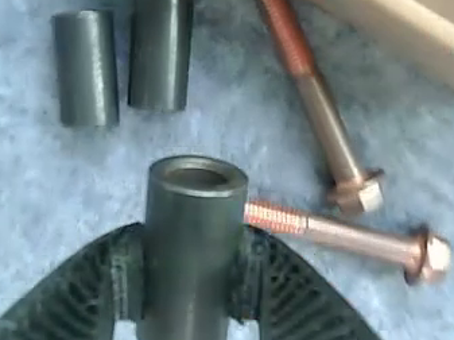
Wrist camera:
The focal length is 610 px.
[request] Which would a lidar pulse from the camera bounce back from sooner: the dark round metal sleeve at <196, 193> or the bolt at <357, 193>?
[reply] the dark round metal sleeve
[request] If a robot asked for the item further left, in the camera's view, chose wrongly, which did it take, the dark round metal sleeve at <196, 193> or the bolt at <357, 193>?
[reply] the bolt
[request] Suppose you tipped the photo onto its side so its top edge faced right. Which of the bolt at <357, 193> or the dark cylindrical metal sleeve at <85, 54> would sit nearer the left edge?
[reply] the bolt
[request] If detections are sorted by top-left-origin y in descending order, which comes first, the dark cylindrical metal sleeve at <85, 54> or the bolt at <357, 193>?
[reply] the bolt
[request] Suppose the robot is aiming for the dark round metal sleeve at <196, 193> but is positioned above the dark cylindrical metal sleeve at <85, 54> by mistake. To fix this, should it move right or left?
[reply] right
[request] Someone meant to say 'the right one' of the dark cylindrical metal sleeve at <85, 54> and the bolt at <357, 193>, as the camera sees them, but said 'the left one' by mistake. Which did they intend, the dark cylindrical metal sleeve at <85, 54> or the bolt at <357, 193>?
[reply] the bolt
